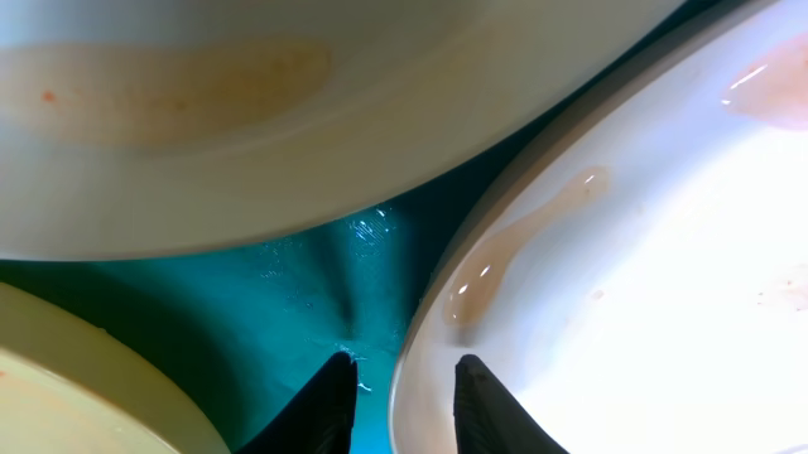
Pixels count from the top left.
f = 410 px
According to the wrist camera, the white plate @ (657, 252) sits relative to the claw's center line at 26 mm up.
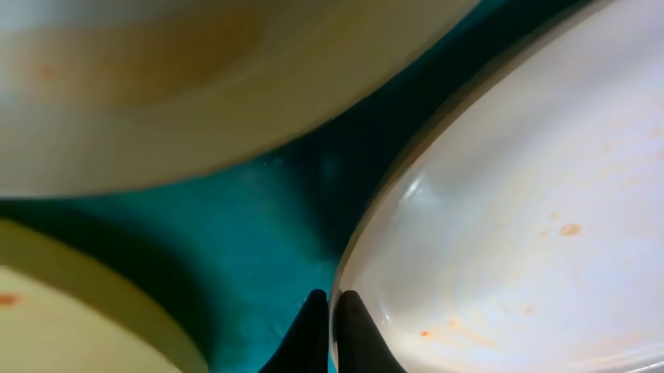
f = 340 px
According to the wrist camera, the smeared white plate @ (519, 207) sits relative to the claw's center line at 25 mm up.
